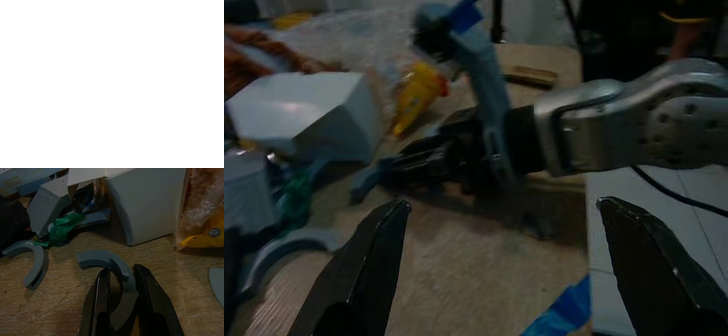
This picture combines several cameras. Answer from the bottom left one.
Give me the depth of pixel (55, 205). No need to be exact.
13 cm

Quick one: depth of the white box seen at (147, 203)? No need to be exact.
9 cm

camera to pixel (217, 321) distance pls
No need to be exact.
8 cm

How far does the camera sit from pixel (65, 198)? No need to be exact.
13 cm

What's the depth to pixel (22, 258)? No need to be exact.
14 cm

Judging from the image, how far is pixel (62, 281) from the white box seen at (147, 203)? No need to be exact.
9 cm

Which has the larger distance to the camera, pixel (190, 325) or pixel (76, 279)?
Pixel (76, 279)

